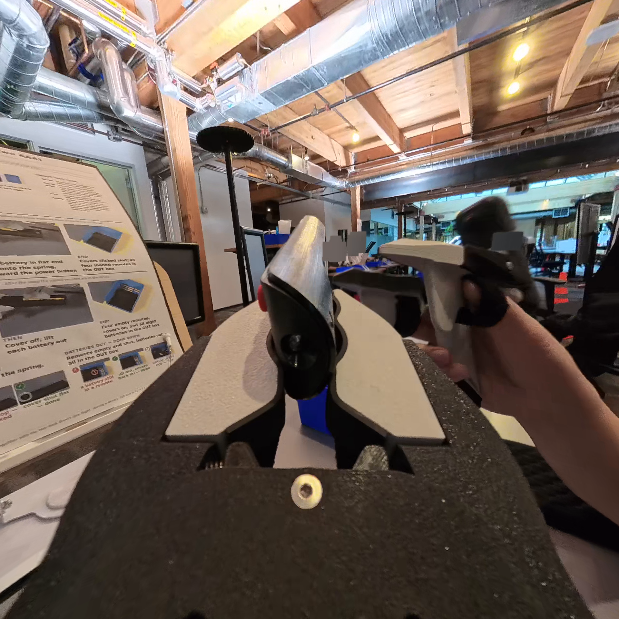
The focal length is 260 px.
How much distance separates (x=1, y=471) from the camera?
0.820 ft

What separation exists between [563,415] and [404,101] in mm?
5502

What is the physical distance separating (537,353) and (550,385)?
2.9 cm

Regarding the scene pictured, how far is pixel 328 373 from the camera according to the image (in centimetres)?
7.9

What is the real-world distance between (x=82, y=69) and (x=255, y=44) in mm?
1770

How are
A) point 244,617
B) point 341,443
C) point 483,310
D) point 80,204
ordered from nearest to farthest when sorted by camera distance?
point 244,617
point 341,443
point 483,310
point 80,204

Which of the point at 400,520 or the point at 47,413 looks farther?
the point at 47,413

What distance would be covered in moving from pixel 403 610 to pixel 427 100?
5.783 meters

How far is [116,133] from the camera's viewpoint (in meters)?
3.203

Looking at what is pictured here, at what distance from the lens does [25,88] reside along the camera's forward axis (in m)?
2.055

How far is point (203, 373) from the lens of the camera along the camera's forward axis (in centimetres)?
7.8

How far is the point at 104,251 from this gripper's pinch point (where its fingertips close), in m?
0.401

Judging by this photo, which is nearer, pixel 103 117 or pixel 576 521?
pixel 576 521

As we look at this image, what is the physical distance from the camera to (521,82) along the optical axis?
3.862m

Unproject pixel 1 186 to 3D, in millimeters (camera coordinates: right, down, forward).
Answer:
(-411, -164, 346)

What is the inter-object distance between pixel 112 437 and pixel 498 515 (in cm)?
8.4

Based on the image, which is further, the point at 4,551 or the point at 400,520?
the point at 4,551

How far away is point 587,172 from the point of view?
4.898 metres

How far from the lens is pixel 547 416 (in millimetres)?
206

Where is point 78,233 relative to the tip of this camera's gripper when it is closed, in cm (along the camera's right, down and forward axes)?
(-33.4, -10.2, 23.3)

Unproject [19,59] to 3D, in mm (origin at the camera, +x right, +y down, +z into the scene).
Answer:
(-2073, -1787, 1854)

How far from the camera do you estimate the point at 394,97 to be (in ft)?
13.550

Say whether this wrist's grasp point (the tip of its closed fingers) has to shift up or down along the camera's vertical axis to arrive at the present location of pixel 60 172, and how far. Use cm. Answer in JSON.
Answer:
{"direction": "up", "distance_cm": 21.3}

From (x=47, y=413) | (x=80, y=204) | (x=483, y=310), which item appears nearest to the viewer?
(x=483, y=310)

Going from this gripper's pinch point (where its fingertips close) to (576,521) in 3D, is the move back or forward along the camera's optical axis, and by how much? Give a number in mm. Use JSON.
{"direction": "forward", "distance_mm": 150}

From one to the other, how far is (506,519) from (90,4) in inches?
130.23

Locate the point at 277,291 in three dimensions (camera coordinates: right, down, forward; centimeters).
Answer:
(-0.9, -0.5, 6.9)
